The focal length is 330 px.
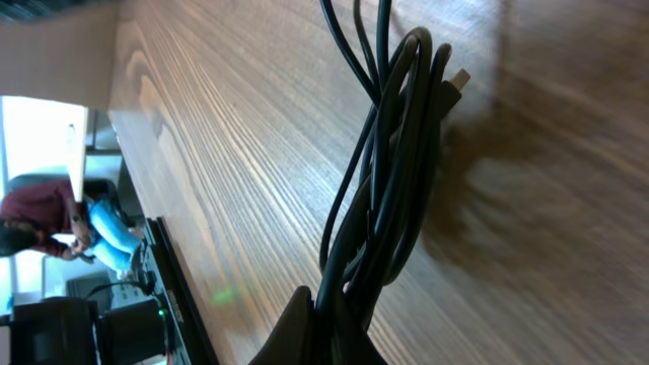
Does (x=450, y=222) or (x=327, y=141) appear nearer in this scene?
(x=450, y=222)

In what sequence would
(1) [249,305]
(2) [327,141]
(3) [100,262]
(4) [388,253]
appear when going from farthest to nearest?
(3) [100,262], (1) [249,305], (2) [327,141], (4) [388,253]

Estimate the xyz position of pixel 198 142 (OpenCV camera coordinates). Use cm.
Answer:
(-13.4, -4.3, 35.9)

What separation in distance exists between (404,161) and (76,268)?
3293mm

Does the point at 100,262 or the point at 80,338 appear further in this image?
the point at 100,262

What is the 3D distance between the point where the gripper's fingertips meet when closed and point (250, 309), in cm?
22.0

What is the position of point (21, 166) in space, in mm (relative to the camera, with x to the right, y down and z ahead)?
(-1891, -94, 2056)

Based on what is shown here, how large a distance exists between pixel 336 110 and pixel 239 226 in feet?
0.502

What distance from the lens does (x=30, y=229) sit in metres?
2.128

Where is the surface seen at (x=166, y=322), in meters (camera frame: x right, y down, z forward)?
(-0.172, 0.158, 0.365)

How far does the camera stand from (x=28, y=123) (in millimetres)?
1918

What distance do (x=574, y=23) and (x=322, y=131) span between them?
0.134 meters

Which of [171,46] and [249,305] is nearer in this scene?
[249,305]

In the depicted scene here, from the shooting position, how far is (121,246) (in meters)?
2.103

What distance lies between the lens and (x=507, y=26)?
13.2 cm

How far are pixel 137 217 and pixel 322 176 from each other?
7.818 ft

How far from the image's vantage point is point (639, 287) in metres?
0.106

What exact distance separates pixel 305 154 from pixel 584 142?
15.3 cm

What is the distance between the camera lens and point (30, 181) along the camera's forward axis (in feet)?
6.946

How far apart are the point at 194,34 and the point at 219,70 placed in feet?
0.257

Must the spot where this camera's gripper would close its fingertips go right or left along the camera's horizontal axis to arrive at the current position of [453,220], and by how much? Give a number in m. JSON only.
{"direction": "right", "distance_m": 0.061}

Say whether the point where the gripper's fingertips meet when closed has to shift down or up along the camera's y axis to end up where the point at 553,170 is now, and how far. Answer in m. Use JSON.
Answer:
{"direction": "up", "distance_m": 0.039}

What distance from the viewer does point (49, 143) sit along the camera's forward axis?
80.62 inches

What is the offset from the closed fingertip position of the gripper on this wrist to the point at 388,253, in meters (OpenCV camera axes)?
(0.022, -0.012, 0.011)

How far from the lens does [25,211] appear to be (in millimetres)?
2094

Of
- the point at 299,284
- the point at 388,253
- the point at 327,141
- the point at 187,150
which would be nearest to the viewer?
the point at 388,253

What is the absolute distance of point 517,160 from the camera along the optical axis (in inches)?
5.14
